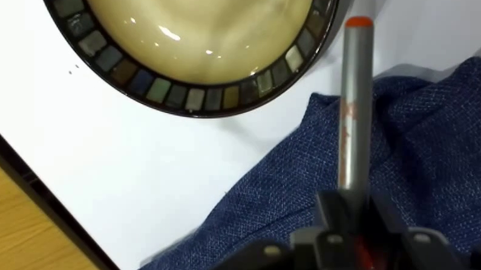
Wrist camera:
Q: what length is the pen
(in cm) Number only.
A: 6.5
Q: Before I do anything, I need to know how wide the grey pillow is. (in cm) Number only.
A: no grey pillow in view
